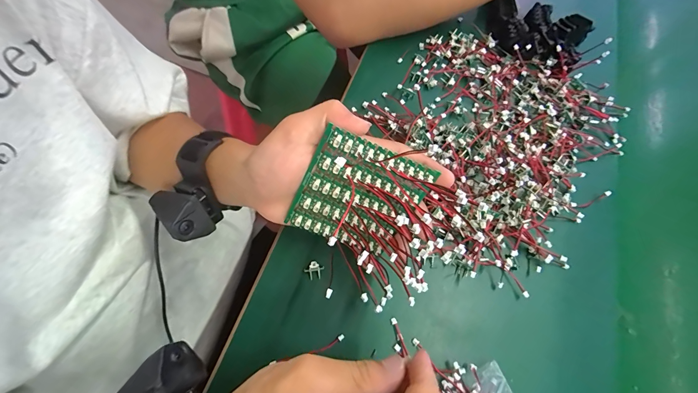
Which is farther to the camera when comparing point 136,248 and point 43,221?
point 136,248

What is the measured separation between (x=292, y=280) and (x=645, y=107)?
3.045 feet

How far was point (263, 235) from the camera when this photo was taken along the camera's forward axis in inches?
18.45

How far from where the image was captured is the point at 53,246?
0.774 ft

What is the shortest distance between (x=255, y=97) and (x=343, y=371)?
1.726ft

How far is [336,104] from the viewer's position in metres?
0.20

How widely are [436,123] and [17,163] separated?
1.071ft

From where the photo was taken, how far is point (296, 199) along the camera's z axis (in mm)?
229

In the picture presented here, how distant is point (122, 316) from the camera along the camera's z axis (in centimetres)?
31.1

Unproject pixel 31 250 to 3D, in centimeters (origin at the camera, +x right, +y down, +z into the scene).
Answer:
(-22.7, 3.8, 22.5)

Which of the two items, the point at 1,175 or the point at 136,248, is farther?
the point at 136,248

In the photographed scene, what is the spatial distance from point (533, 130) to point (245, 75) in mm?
465

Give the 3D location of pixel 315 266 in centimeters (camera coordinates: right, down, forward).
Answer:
(-2.8, 5.8, 26.1)

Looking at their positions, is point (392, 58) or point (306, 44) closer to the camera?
point (392, 58)

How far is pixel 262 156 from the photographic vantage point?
204 mm

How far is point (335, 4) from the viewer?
331 millimetres

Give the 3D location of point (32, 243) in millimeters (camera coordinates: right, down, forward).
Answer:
(-225, 33, 224)

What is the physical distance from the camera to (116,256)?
12.32 inches

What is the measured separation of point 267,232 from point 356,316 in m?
0.26

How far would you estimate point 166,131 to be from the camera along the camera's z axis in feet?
1.02

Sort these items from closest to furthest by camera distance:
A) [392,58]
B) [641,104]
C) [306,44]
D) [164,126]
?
[164,126] < [392,58] < [306,44] < [641,104]

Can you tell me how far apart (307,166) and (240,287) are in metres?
0.25

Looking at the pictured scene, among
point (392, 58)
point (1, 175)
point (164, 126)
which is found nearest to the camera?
point (1, 175)
